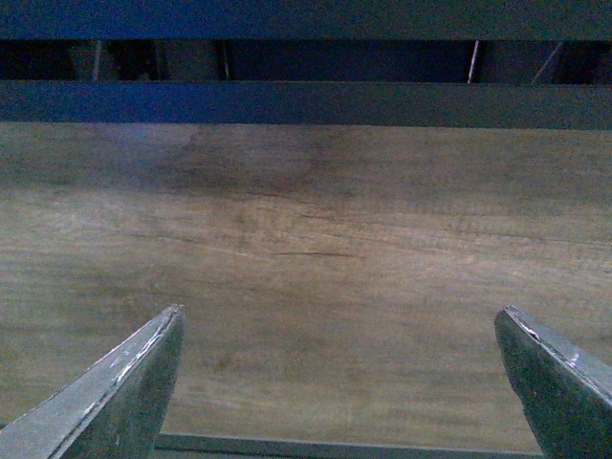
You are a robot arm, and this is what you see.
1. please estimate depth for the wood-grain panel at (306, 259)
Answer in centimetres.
32.6 centimetres
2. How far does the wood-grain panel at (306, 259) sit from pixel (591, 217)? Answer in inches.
8.9 inches
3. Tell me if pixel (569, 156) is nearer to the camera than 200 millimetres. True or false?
false
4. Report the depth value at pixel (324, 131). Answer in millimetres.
280 millimetres
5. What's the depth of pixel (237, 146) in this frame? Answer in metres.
0.290 metres
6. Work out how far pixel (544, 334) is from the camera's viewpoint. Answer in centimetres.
8.5 centimetres
